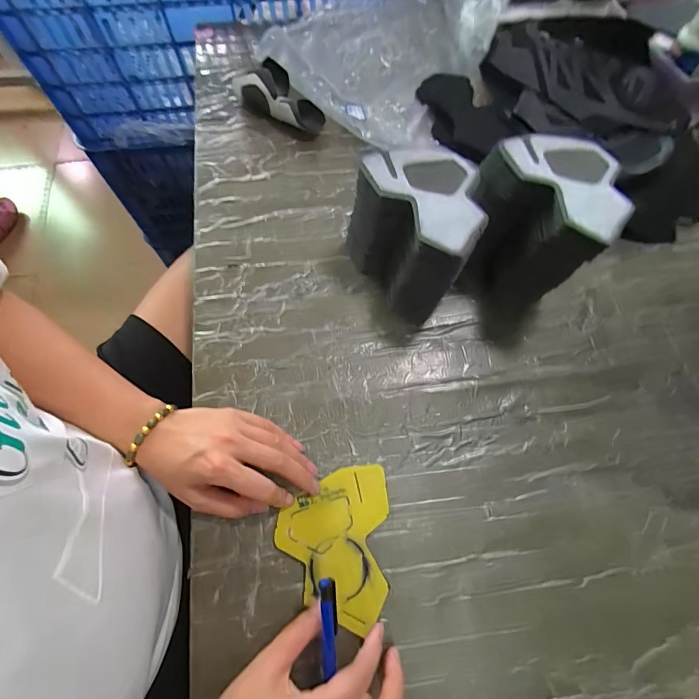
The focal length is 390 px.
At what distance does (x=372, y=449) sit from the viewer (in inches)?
14.62

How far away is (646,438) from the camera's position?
38.3 centimetres

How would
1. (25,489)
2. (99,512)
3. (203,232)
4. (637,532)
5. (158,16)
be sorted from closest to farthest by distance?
(25,489) → (99,512) → (637,532) → (203,232) → (158,16)

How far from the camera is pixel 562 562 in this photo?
0.340 metres

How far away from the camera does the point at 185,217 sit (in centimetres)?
92.0

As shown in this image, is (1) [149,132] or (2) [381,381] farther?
(1) [149,132]

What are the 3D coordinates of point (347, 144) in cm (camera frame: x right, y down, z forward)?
(-0.3, -26.2, 50.1)

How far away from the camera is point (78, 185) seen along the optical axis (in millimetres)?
1597

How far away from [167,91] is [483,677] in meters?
0.882

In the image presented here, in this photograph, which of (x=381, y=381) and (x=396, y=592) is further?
(x=381, y=381)

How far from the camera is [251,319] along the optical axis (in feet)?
1.344

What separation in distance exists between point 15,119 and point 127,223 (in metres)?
0.499

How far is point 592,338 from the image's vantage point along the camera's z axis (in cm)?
42.1

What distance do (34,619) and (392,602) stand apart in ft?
0.803

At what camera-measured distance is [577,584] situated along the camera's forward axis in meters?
0.335

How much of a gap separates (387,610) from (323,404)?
18.2 centimetres

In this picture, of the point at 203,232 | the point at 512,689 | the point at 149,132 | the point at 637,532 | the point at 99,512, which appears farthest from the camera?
the point at 149,132

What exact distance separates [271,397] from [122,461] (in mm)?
135

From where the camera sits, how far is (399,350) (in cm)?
40.9

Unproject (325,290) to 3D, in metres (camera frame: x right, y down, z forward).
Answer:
(-0.026, -0.064, 0.428)

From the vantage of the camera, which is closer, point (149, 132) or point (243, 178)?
point (243, 178)

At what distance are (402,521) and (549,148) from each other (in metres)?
0.358

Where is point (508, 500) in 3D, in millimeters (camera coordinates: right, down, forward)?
(146, 139, 359)
